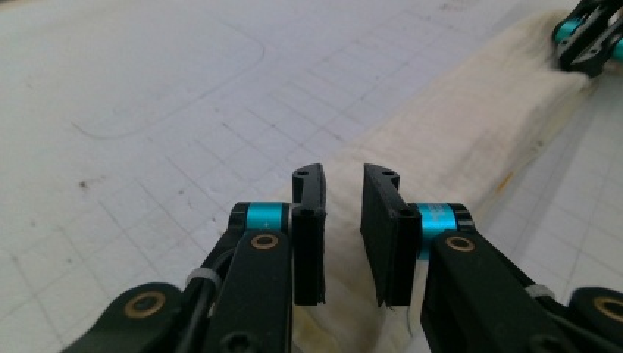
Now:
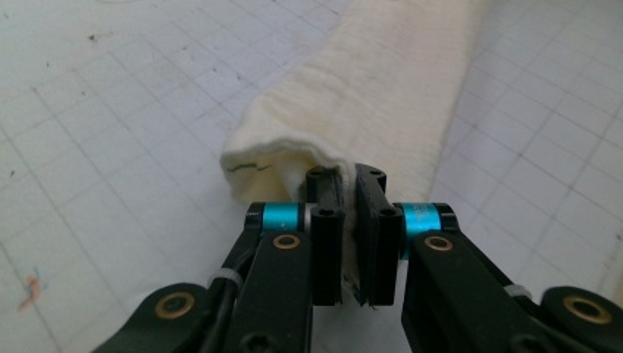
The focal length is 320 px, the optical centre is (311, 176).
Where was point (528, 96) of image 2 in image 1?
[548, 232]
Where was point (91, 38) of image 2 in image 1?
[82, 186]
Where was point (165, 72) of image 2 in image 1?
[160, 226]
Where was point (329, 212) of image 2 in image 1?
on the gripper
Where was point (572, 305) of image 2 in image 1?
on the gripper
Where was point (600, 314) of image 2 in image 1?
on the gripper
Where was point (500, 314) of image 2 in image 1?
on the gripper
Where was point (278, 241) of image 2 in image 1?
on the gripper
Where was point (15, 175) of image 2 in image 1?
out of view
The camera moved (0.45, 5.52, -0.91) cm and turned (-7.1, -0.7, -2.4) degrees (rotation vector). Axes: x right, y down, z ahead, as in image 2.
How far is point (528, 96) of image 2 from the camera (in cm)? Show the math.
In image 1: (548, 232)
Lens distortion: small
Without the rotation = (548, 232) rotated by (7.1, 0.7, 2.4) degrees = (549, 202)
Disparity in y = 202 - 96 = 106 px
Pixels from centre = 202 - 176 = 26 px
Depth = (focal length * move down - pixels from centre * move ahead) / disparity = (320 * 5.52 - 26 * (-0.91)) / 106 = (1766.4 - (-23.66)) / 106 = 1790.06 / 106 = 16.9 cm
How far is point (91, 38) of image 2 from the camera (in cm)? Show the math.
In image 1: (82, 186)
Lens distortion: small
Without the rotation = (82, 186) rotated by (7.1, 0.7, 2.4) degrees = (87, 137)
Disparity in y = 137 - 38 = 99 px
Pixels from centre = 137 - 176 = -39 px
Depth = (focal length * move down - pixels from centre * move ahead) / disparity = (320 * 5.52 - (-39) * (-0.91)) / 99 = (1766.4 - 35.49) / 99 = 1730.91 / 99 = 17.5 cm
